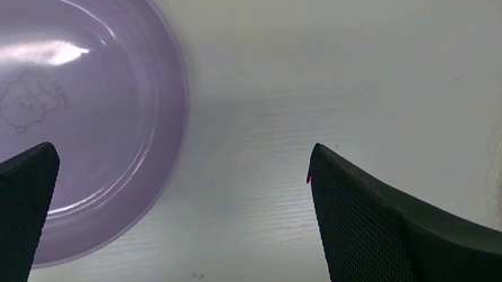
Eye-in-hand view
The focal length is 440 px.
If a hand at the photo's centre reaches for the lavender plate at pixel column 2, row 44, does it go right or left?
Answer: Left.
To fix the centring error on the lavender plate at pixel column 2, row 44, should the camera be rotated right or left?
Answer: Left.
